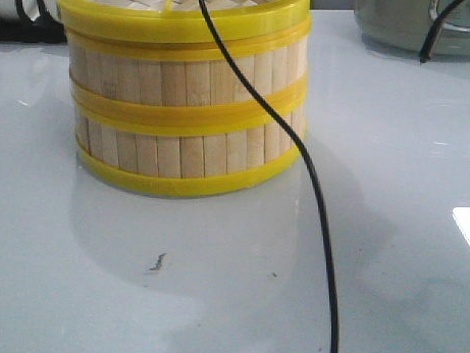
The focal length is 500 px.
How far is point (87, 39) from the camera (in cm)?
38.3
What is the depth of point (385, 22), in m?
0.694
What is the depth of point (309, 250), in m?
0.348
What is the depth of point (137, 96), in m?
0.376
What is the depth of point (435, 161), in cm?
45.4
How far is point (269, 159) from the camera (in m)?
0.416
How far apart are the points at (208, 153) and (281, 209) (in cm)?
7.2
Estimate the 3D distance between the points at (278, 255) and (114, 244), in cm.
11.6
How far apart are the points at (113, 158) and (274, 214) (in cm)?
13.6
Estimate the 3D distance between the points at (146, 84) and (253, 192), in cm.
12.6
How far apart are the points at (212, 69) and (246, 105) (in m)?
0.040
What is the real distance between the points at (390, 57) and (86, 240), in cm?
52.0
